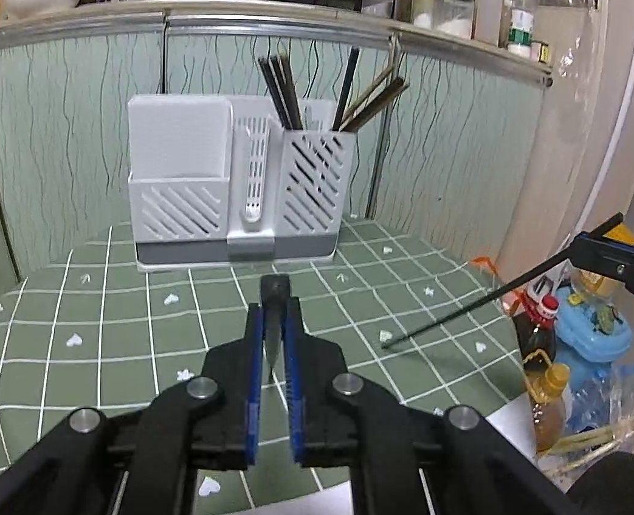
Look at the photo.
the spot at x=120, y=242 to the spot at x=522, y=79 straight line (inches) = 35.4
the holder near x=237, y=181 to the spot at x=272, y=90 straight line (inches) = 4.2
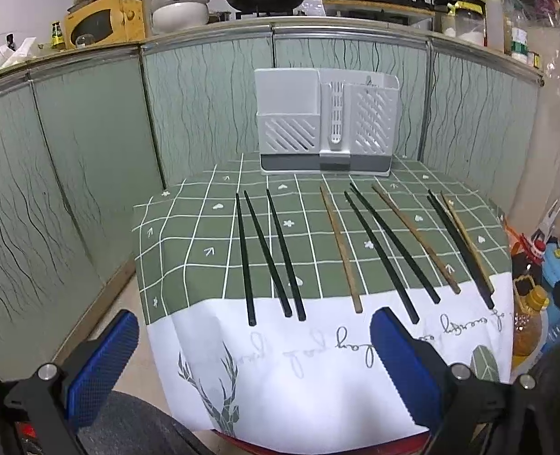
the curved counter near x=81, y=57 to the green checked tablecloth near x=181, y=262 straight line (inches) = 26.3
the white utensil holder near x=327, y=125 to the spot at x=439, y=62 straight line (inches) = 19.7
